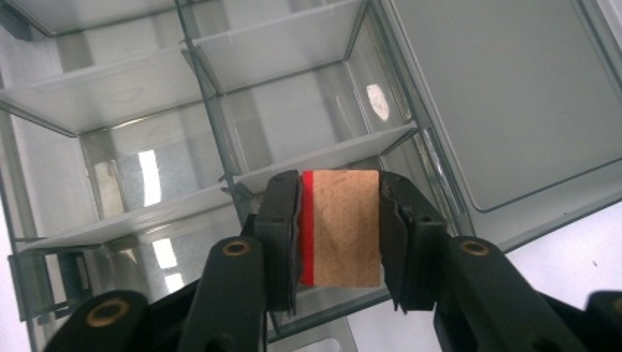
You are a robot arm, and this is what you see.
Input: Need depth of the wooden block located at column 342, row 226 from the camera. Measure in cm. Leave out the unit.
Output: 8.2
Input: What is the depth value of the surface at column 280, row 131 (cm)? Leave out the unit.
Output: 14.4
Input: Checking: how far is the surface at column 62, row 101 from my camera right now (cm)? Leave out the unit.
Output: 11.1
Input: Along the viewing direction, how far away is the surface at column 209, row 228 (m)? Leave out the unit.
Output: 0.135
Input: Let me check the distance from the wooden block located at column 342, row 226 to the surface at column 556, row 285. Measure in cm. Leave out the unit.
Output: 12.6
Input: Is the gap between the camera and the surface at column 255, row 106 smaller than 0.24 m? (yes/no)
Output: Yes
